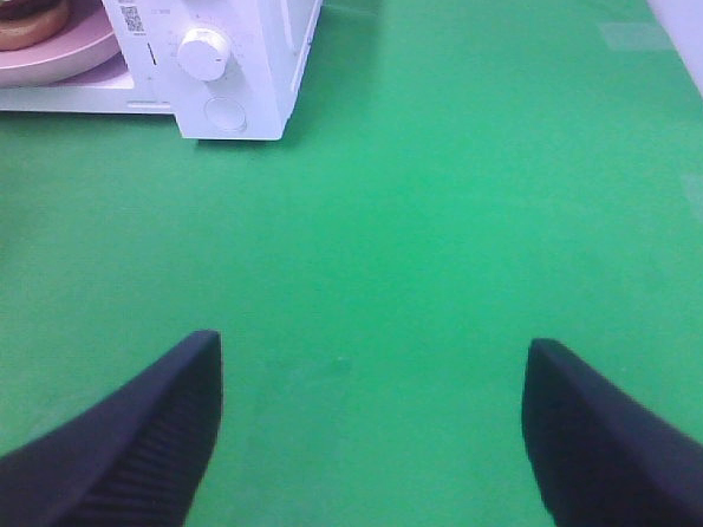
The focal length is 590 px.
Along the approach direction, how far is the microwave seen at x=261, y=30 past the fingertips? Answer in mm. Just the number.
369
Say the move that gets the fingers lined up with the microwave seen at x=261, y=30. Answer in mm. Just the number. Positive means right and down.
[-81, -48]
